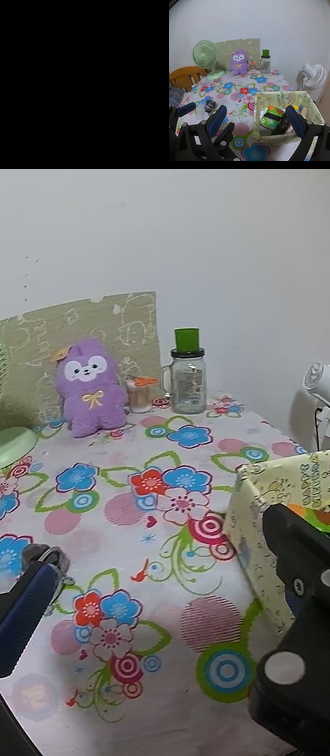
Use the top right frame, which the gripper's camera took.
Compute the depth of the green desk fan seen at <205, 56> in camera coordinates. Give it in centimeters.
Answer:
45.2 centimeters.
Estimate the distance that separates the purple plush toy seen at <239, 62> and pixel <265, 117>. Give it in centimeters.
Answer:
47.7 centimeters.
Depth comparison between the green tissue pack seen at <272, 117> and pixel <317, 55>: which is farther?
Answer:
Pixel <317, 55>.
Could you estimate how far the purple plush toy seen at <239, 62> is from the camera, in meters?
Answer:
0.591 meters.
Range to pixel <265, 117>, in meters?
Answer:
0.206 meters.
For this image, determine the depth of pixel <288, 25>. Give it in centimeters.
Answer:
51.1 centimeters.
